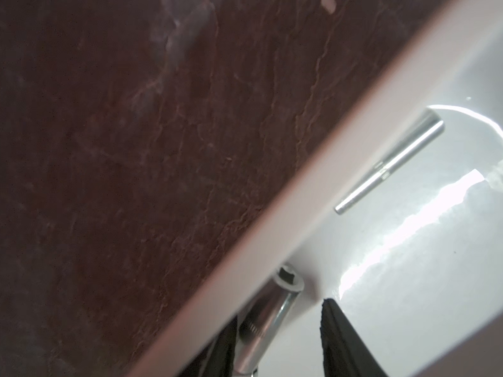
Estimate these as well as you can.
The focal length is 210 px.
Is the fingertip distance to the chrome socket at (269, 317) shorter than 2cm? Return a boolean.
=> true
